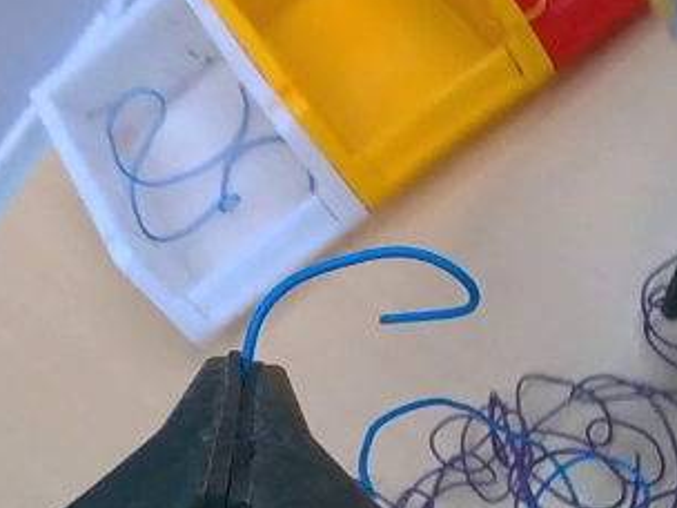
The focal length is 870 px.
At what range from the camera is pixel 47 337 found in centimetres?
55.0

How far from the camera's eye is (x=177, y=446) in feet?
0.328

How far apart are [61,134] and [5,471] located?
213mm

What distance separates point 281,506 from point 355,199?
383 millimetres

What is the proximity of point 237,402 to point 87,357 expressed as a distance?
1.452 ft

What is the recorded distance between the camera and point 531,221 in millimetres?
465

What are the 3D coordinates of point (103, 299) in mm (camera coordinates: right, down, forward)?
(-150, 29, 545)

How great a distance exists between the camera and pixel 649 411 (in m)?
0.416

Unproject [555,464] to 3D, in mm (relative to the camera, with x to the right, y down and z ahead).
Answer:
(104, 101, 422)

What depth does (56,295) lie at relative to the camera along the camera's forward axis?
22.02 inches

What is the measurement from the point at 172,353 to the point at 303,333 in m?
0.085

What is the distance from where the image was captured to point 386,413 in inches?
18.06

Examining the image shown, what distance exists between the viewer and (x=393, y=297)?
0.478m

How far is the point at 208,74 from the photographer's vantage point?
1.860ft

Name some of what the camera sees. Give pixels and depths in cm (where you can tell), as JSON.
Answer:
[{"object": "blue wire", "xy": [337, 264]}, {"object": "white bin", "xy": [108, 212], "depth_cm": 46.5}]

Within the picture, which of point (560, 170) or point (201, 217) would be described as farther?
point (201, 217)

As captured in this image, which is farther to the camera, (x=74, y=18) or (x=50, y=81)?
(x=74, y=18)
